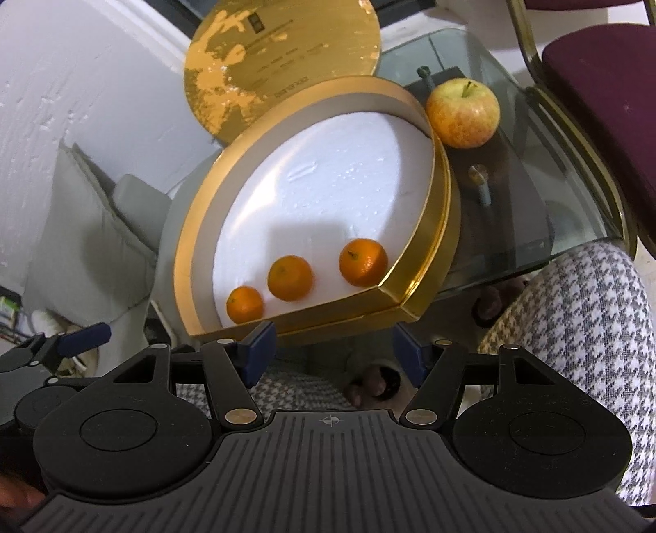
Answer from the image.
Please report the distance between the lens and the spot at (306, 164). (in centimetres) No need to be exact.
It's about 42 centimetres away.

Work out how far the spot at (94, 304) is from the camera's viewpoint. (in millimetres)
Its depth is about 768 millimetres.

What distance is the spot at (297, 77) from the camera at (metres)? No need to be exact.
It's roughly 0.42 metres from the lens.

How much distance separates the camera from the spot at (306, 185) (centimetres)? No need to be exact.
40 centimetres.

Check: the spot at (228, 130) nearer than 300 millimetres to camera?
No

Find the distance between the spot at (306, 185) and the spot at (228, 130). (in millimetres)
My estimate is 212 millimetres.

